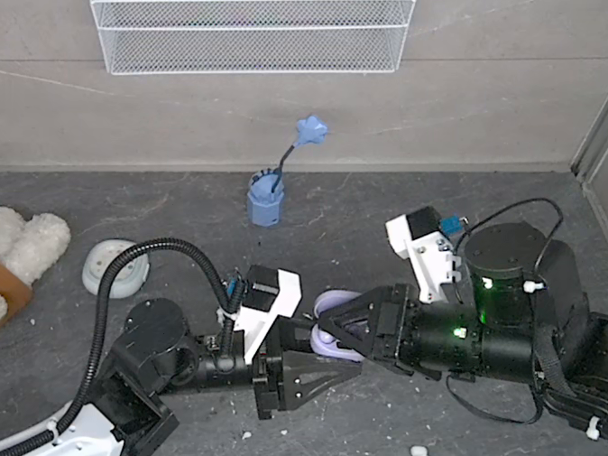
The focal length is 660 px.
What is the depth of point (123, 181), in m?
1.217
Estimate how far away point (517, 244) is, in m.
0.468
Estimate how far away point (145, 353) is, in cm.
56.5
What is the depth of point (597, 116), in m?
1.183
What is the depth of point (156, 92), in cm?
113.7
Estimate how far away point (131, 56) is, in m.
0.980
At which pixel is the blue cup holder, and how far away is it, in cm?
(267, 187), 108.8 cm
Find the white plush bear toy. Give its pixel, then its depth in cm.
(23, 248), 98.6 cm
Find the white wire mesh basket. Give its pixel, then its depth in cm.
(197, 23), 89.9 cm
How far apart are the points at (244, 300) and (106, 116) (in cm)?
68.9
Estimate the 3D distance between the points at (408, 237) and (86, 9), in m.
0.543
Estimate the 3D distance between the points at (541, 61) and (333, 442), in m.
0.711
